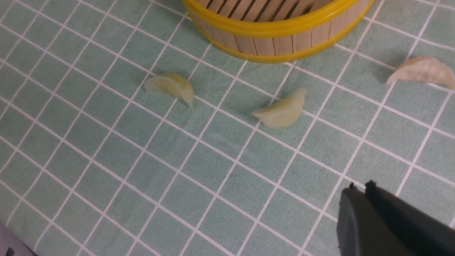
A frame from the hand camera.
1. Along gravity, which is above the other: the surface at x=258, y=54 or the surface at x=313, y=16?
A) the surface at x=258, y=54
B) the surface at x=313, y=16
B) the surface at x=313, y=16
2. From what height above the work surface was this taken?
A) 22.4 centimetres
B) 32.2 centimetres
B) 32.2 centimetres
